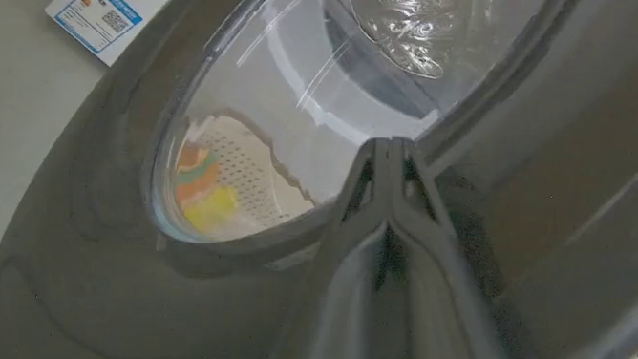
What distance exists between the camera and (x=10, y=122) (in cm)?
59.4

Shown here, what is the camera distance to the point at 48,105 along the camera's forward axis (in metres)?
0.629

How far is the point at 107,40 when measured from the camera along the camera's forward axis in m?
0.680

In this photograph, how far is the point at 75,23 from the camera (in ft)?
2.194

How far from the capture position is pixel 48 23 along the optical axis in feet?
2.136

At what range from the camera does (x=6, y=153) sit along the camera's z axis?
0.583m

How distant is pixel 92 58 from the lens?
685mm

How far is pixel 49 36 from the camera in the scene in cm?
64.8

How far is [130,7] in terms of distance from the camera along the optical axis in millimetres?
618
